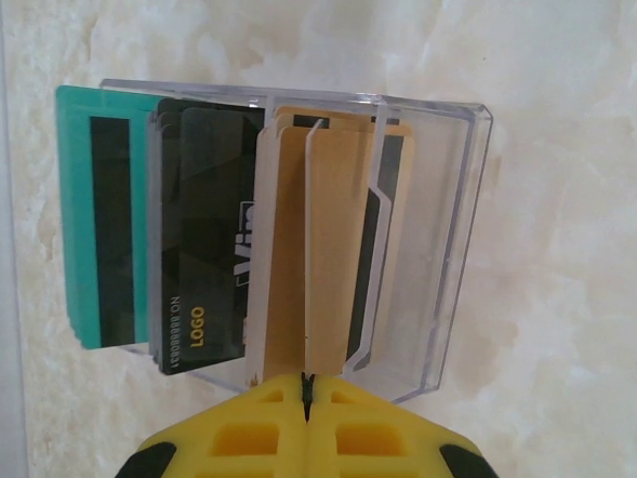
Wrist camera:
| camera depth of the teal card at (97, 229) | 15 cm. |
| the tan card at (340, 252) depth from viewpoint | 13 cm. |
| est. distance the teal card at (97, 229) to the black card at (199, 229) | 4 cm. |
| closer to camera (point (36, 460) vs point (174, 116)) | Point (174, 116). |
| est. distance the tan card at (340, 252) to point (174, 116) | 6 cm. |
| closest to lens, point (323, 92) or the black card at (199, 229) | The black card at (199, 229). |
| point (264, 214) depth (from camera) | 12 cm. |
